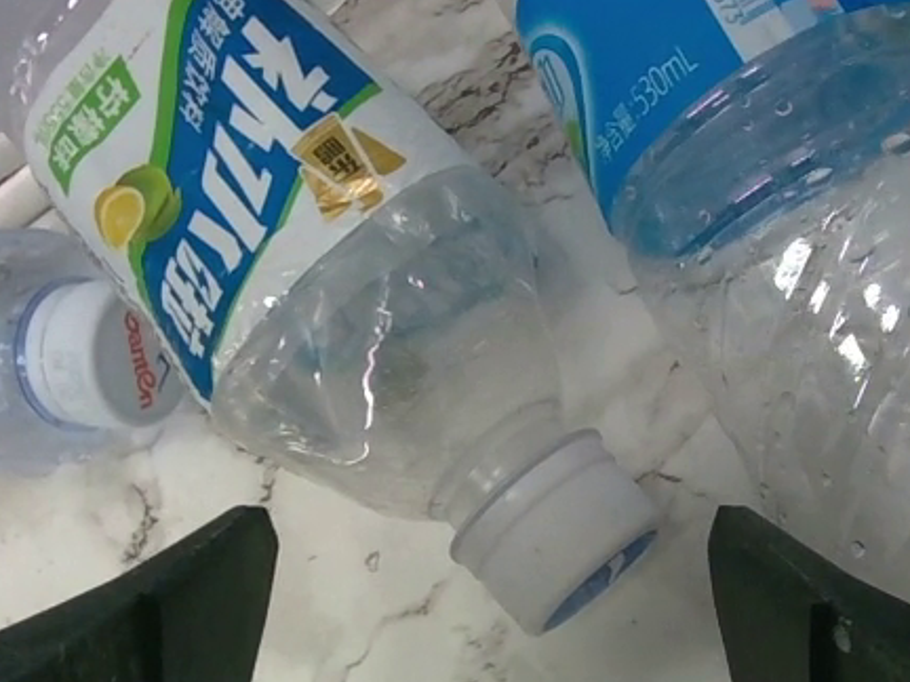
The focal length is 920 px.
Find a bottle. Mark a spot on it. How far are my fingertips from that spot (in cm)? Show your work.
Where the fingertips would meet: pixel (485, 525), depth ≈ 14.9 cm
Bottle: pixel (293, 222), depth ≈ 14.2 cm
Forward = object depth - fingertip depth = 14.2 - 14.9 = -0.7 cm
Right of the fingertips ≈ -2.9 cm
Down from the fingertips ≈ -4.8 cm
Total distance = √(forward² + right² + down²) = √((-0.7)² + (-2.9)² + (-4.8)²) = 5.7 cm
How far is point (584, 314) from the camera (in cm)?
19.3
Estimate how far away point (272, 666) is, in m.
0.207
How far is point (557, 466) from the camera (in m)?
0.144
